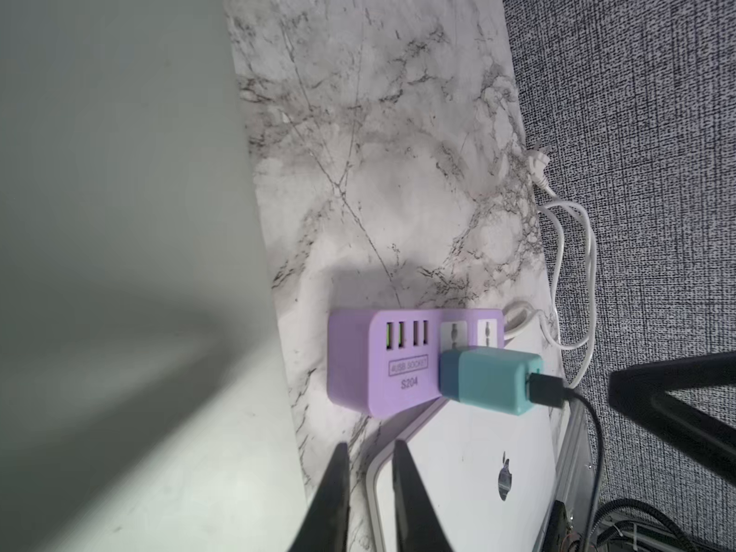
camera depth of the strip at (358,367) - 0.143 m.
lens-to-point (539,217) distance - 0.422 m.
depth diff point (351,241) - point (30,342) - 0.093 m.
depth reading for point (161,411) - 0.092 m.
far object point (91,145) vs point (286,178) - Point (286,178).
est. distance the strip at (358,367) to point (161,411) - 0.077 m.
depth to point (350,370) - 0.146 m.
